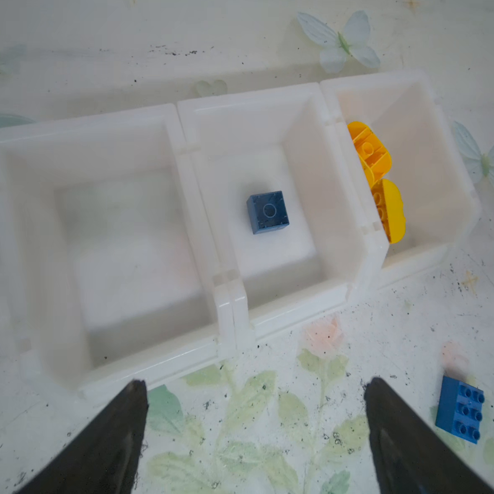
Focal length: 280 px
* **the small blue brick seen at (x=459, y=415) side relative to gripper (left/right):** Right.
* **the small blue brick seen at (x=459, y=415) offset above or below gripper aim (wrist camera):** Down: 18.4 centimeters.
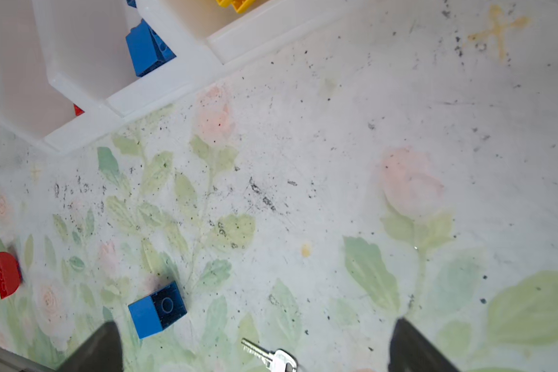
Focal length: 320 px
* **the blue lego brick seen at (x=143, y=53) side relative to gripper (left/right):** Left.
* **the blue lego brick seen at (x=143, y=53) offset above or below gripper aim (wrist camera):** Up: 2.9 centimeters.
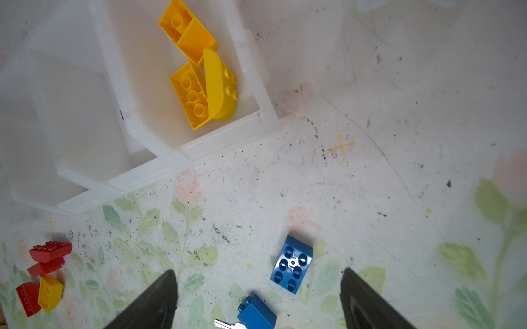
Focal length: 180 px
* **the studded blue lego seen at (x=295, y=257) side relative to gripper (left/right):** Right.
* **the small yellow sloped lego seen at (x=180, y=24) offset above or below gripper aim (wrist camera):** Up: 12.9 centimeters.
